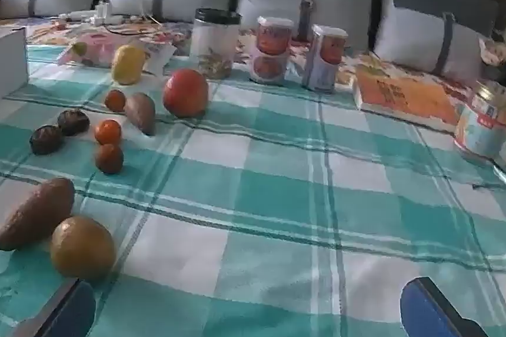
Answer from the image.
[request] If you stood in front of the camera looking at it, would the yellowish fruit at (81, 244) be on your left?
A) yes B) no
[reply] B
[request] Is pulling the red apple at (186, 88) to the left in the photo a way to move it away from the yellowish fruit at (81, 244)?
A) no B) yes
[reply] A
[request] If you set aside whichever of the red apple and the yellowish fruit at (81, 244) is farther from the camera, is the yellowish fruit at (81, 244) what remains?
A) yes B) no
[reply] A
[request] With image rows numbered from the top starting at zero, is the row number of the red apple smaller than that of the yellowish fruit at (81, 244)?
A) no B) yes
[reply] B
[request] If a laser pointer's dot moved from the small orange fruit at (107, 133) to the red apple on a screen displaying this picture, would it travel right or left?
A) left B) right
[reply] B
